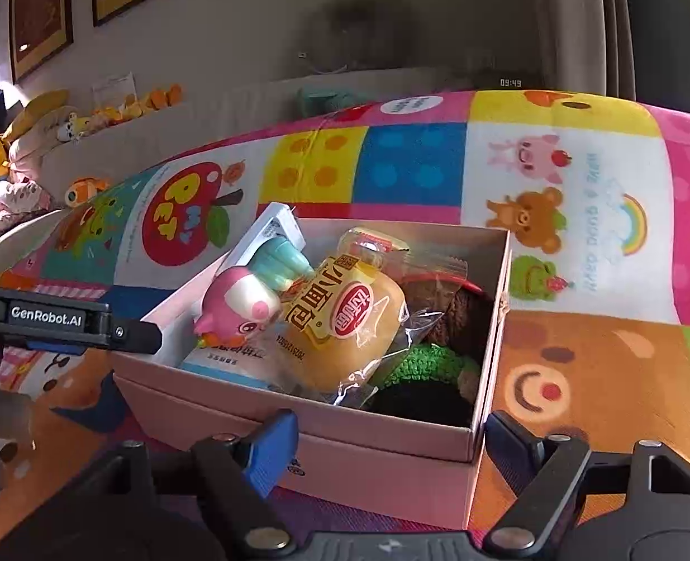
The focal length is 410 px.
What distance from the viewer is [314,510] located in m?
0.173

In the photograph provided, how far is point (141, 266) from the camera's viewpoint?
1.450 feet

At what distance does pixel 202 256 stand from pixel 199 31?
4.059 feet

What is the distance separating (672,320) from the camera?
265 millimetres

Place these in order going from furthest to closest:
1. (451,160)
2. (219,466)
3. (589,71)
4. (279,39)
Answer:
(279,39)
(589,71)
(451,160)
(219,466)

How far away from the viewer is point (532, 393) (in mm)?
221

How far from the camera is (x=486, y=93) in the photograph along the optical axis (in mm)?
419

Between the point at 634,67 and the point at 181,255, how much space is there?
0.838 meters

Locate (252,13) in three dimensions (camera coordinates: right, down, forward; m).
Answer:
(-0.319, -0.873, 1.135)

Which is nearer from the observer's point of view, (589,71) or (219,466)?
(219,466)

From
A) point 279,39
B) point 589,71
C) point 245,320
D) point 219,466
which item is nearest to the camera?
point 219,466

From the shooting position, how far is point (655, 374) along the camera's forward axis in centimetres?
21.7

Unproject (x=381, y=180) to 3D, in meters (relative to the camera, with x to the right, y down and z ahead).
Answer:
(0.032, -0.090, 0.369)

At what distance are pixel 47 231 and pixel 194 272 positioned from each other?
38.9 centimetres

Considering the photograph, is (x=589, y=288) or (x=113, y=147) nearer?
(x=589, y=288)

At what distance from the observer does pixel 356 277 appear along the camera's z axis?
0.198 meters

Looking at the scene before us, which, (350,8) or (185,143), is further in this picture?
(185,143)

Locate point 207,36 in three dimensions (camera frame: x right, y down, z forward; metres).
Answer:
(-0.494, -0.851, 1.218)

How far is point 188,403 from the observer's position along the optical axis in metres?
0.172

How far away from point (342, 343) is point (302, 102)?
2.908 feet

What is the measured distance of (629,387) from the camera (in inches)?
8.23

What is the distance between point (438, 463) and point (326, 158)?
13.03 inches

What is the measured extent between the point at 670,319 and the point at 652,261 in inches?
2.14
